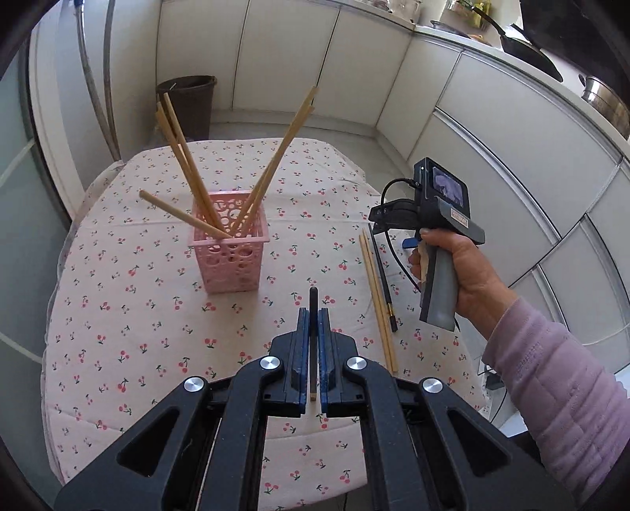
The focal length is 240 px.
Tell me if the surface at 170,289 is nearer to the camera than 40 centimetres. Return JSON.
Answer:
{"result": true}
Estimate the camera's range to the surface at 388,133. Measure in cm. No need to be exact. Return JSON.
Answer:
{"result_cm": 115}
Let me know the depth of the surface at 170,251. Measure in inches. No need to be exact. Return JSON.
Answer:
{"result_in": 12}
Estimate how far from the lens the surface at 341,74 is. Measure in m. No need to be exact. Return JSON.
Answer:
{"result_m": 0.96}
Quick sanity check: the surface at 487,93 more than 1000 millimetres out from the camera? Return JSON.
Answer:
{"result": false}
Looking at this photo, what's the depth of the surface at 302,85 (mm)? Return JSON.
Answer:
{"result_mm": 974}
